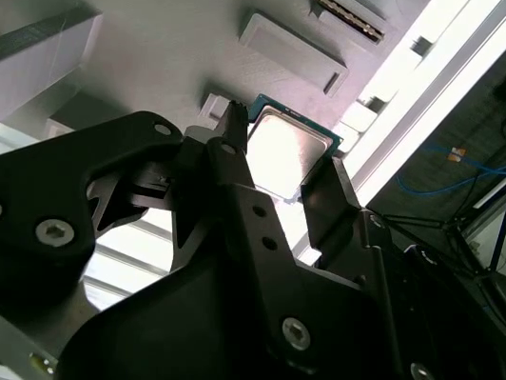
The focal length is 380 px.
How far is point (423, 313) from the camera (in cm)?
8.6
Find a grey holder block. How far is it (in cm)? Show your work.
Location: (264, 35)
Opposite edges: (246, 26), (342, 82)
Apparent size = sqrt((342 - 246)^2 + (82 - 26)^2) = 111 px
Physical size ≈ 5.9 cm
Distance = focal length * physical size / apparent size = 380 * 5.9 / 111 = 20.2 cm
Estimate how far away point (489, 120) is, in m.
1.142
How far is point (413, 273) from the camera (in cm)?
9.9
